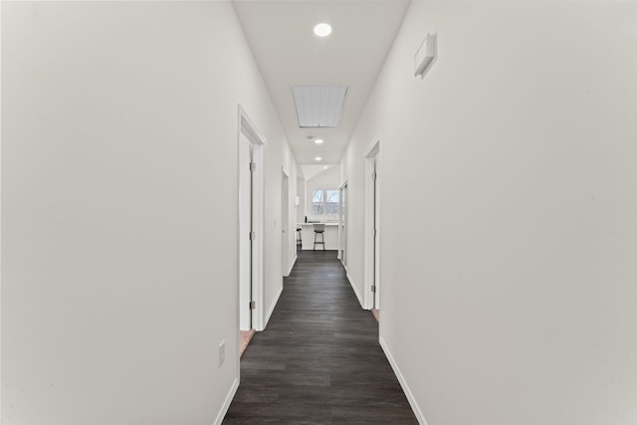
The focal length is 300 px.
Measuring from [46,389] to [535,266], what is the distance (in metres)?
1.27

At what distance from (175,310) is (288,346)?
1.80m

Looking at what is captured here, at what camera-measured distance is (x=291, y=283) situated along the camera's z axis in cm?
534

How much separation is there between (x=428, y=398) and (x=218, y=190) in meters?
1.69

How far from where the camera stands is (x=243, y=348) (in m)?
2.79

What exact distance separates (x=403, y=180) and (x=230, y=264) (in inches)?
53.3

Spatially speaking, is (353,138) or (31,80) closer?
(31,80)

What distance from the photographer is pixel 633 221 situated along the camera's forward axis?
0.63 metres

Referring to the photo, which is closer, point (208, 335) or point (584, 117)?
point (584, 117)

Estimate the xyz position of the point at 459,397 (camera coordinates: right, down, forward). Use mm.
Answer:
(618, 812, 1337)

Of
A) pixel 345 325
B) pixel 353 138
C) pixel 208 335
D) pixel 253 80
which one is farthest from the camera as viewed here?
pixel 353 138

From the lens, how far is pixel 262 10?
81.4 inches

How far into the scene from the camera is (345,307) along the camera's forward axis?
405 centimetres

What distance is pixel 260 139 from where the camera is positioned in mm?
3027

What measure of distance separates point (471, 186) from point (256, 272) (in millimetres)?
2423

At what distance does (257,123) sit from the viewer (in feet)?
9.43

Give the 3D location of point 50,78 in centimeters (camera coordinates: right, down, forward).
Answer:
(-60, -30, 68)

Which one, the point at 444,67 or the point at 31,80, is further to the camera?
the point at 444,67

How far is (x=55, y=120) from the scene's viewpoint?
69cm

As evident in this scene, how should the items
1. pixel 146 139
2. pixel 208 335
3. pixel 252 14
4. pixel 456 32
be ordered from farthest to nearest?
pixel 252 14 → pixel 208 335 → pixel 456 32 → pixel 146 139

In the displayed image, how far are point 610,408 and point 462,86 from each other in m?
1.16

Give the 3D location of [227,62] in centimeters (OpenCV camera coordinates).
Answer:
(-58, -96, 194)

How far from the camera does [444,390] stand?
1.49 metres
